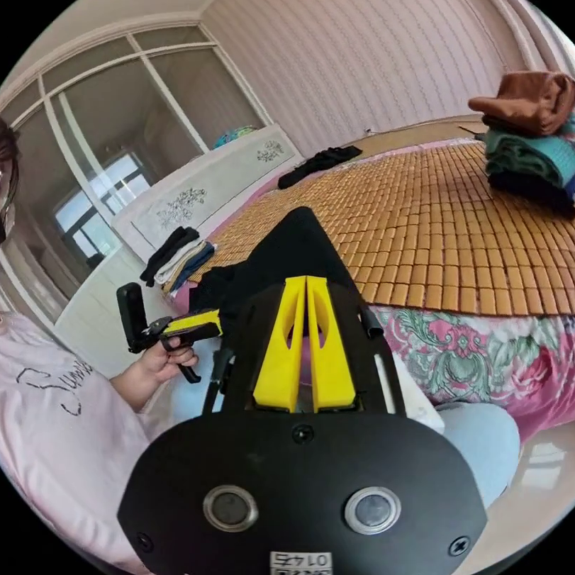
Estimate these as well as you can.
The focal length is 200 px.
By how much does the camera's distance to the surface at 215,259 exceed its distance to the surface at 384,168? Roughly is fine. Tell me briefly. My estimate is 0.26 m.
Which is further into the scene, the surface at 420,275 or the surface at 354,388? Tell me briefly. The surface at 420,275 is the farther one.
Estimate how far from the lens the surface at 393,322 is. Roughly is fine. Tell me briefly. About 0.28 m.
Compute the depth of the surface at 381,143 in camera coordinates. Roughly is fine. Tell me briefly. The camera is 1.11 m from the surface at 381,143.
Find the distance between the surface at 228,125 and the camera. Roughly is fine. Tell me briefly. 2.12 m from the camera.
